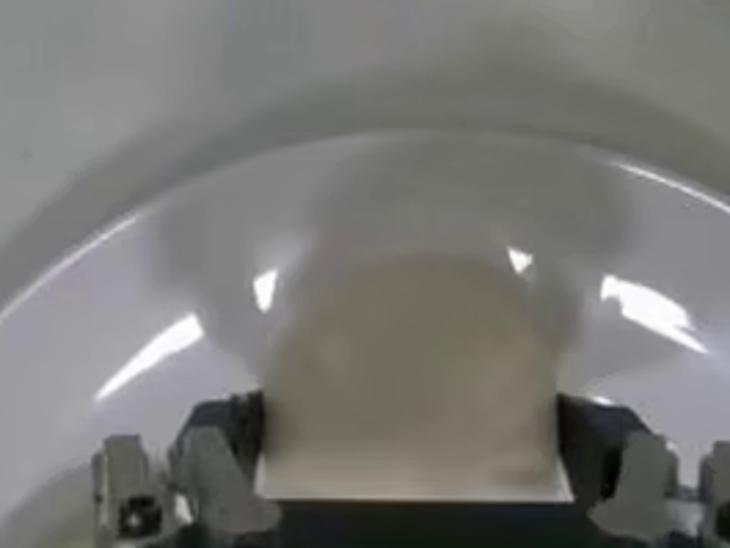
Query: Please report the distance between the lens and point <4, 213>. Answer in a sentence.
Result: The distance between the lens and point <4, 213> is 25.6 cm.
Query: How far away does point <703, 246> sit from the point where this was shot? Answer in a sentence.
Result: The photo places point <703, 246> at a depth of 22.7 cm.
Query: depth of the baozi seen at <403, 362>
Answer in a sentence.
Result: The camera sees the baozi seen at <403, 362> at a depth of 22.9 cm.
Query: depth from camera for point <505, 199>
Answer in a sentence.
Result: From the viewpoint of this photo, point <505, 199> is 22.9 cm away.
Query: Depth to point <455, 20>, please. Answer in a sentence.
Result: The camera depth at point <455, 20> is 25.3 cm.
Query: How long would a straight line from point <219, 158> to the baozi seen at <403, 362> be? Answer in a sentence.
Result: Taking depth into account, point <219, 158> and the baozi seen at <403, 362> are 7.9 cm apart.
